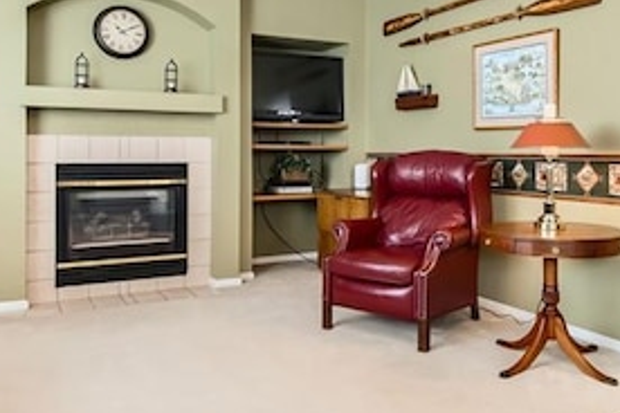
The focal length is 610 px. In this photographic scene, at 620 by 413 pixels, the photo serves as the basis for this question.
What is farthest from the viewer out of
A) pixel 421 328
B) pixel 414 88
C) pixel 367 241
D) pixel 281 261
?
pixel 281 261

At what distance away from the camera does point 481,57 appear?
4066mm

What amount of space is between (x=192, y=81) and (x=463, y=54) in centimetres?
217

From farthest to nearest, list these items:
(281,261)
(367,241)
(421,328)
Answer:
(281,261), (367,241), (421,328)

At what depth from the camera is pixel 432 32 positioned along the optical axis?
4.58 metres

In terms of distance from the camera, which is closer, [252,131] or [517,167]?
[517,167]

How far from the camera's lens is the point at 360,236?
3.82 meters

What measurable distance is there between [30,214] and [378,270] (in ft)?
8.36

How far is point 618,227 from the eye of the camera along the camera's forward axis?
3.13m

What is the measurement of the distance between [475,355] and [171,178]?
273 cm

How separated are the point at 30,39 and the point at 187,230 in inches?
70.6

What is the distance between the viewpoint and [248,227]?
519 centimetres

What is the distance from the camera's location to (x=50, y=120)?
4459mm

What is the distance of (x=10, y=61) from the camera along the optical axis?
165 inches

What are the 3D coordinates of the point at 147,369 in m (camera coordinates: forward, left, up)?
(3.09, 0.77, -0.77)

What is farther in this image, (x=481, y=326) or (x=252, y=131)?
(x=252, y=131)

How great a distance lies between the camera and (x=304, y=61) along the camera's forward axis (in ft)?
18.1

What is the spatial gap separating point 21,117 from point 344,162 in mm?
2753

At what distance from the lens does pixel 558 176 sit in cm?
351

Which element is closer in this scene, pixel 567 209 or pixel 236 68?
pixel 567 209

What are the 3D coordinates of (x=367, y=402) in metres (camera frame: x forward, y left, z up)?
(2.62, -0.25, -0.81)

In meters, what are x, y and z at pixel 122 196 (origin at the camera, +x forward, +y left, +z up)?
(4.74, 1.39, 0.10)

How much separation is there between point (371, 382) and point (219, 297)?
1.95 m
